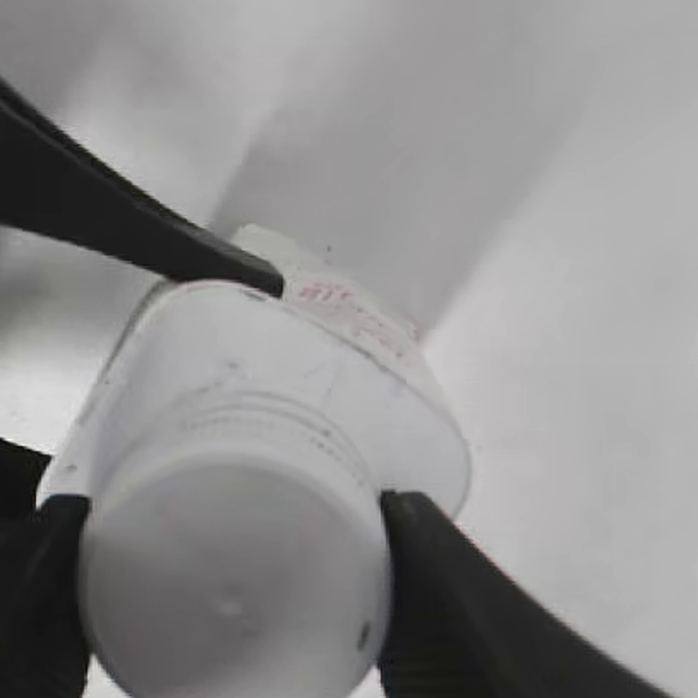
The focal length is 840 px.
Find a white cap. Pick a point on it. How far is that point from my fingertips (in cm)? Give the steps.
Where the fingertips would meet: at (237, 557), depth ≈ 12.1 cm
White cap: at (235, 565), depth ≈ 10.0 cm
Forward = object depth − fingertip depth = 10.0 − 12.1 = -2.1 cm
Right of the fingertips ≈ 0.0 cm
Down from the fingertips ≈ -0.4 cm
Total distance = √(forward² + right² + down²) = √((-2.1)² + 0.0² + (-0.4)²) = 2.1 cm
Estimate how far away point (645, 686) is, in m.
0.074
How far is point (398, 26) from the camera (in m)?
0.203
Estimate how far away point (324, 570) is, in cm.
10.0
